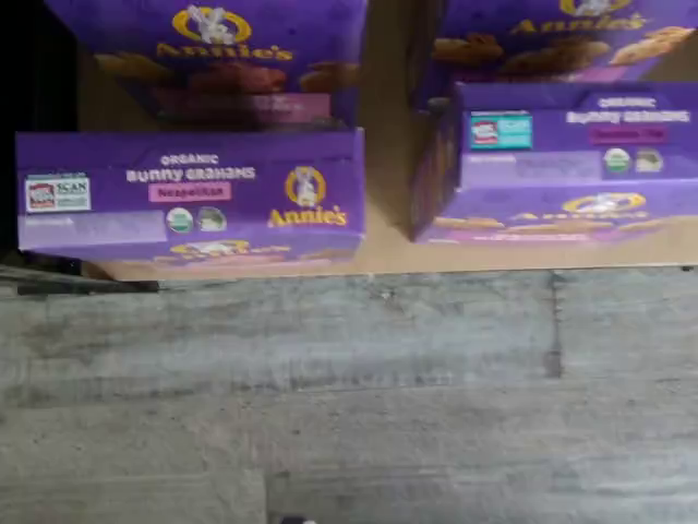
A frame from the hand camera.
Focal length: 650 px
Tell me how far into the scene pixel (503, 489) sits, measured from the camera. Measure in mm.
~520 mm.

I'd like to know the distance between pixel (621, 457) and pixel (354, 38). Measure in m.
~0.394 m.

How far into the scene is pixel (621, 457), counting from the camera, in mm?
~524 mm.

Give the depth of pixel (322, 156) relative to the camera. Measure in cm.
~26.4 cm.

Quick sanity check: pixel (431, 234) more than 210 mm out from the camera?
Yes.

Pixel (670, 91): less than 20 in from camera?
Yes.

